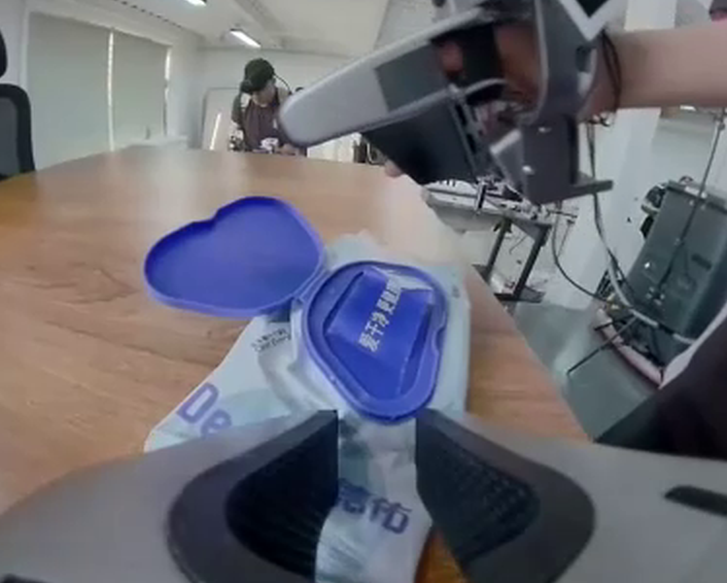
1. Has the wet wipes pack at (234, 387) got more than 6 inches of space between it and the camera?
No.
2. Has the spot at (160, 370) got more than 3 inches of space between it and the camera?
Yes.
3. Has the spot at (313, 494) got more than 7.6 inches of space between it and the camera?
No.
